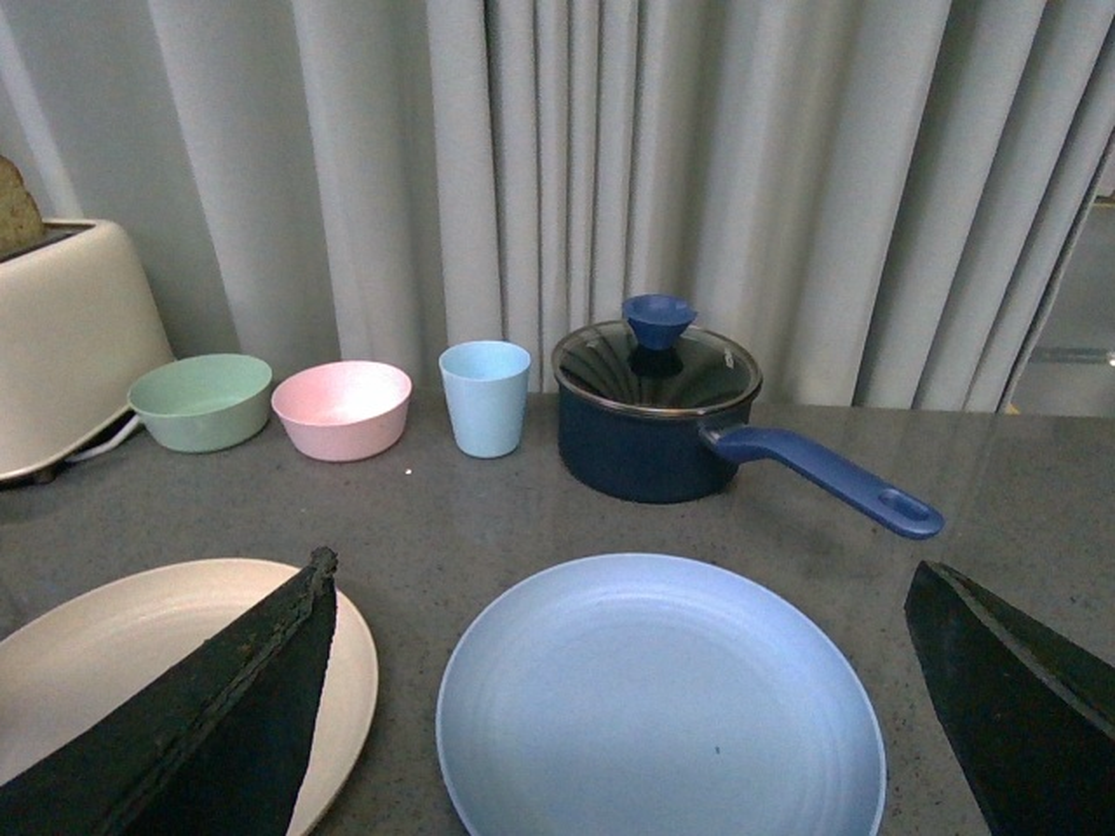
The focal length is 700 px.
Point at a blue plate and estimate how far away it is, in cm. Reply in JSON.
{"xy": [661, 706], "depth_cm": 38.2}
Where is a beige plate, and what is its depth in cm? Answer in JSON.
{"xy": [122, 617], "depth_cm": 41.6}
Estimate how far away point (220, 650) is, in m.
0.078
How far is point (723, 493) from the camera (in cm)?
56.9
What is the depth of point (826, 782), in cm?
33.8
